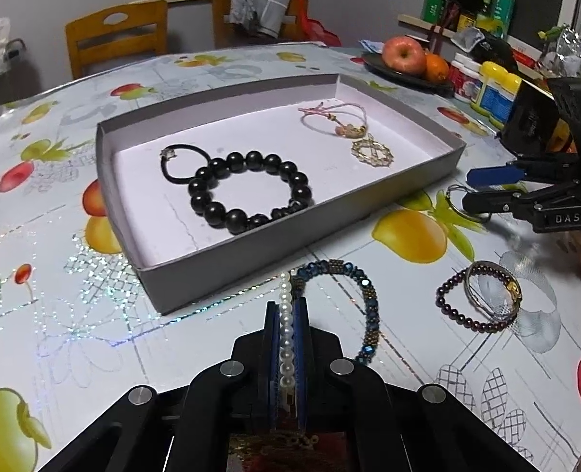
Please compute the straight-line distance between the spot at pixel (273, 230) and the spot at pixel (211, 264). (Unit: centimeters) 3.5 centimetres
how far is the spot at pixel (470, 325) from the spot at pixel (459, 82) in real life
(Unit: centimeters) 56.0 centimetres
Checking: how far is the spot at pixel (273, 230) from my camera right now? (Unit: centimeters) 14.7 centimetres
distance the spot at pixel (254, 381) and the spot at pixel (262, 357)
(Unit: centimeters) 0.8 centimetres
What distance separates the spot at pixel (254, 381) from the camera? (Unit: centimeters) 7.1 centimetres
Please report the distance between the lens and the spot at pixel (459, 82). (Unit: centimeters) 48.5 centimetres
